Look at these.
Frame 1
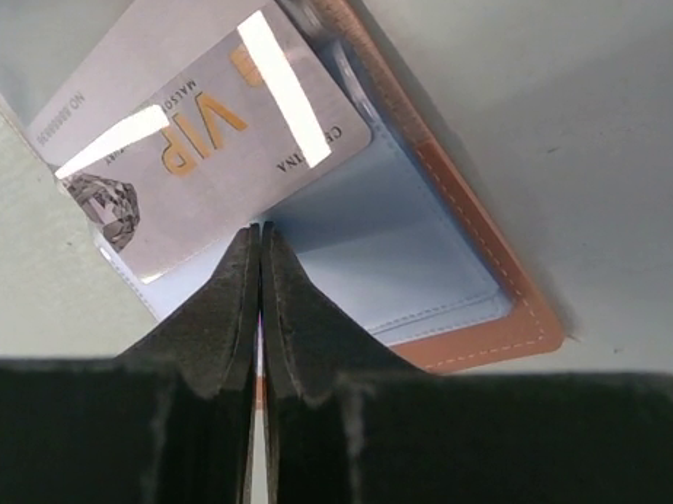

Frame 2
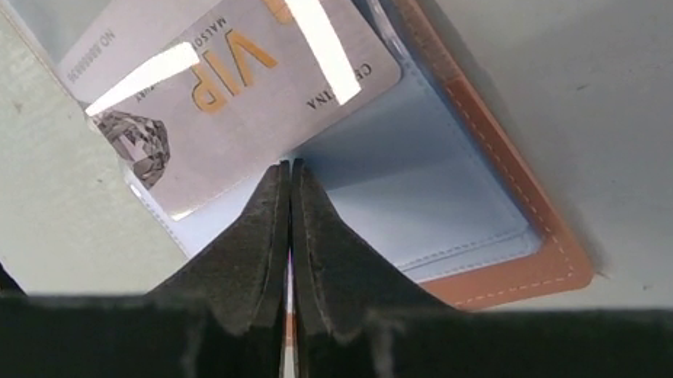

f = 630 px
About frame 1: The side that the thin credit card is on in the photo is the left.
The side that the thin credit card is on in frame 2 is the left.
